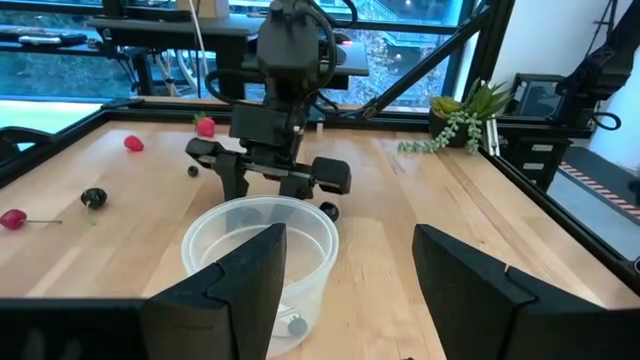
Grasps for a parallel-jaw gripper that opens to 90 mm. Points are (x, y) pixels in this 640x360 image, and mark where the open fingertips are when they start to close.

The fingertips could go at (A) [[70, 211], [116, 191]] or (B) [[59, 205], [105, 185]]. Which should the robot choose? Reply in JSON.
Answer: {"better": "A", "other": "misses"}

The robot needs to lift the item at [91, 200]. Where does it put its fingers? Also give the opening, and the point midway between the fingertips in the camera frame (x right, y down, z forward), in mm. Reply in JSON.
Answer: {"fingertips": [[68, 212], [119, 192]], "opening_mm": 57, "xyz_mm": [-270, 22, 381]}

